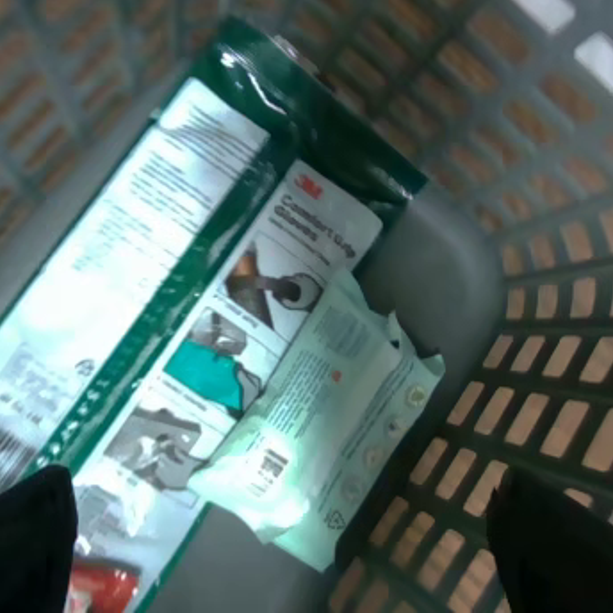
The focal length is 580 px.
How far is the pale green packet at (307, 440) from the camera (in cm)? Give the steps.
Physical size ~ 12.7 cm
Endpoints: (248, 524), (395, 318)
Apparent size = sqrt((395 - 248)**2 + (524 - 318)**2) = 253 px
Depth = focal length * physical size / apparent size = 580 * 12.7 / 253 = 29.1 cm
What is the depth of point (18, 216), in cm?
26.3
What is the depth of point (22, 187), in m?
0.249
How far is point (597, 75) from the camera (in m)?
0.209
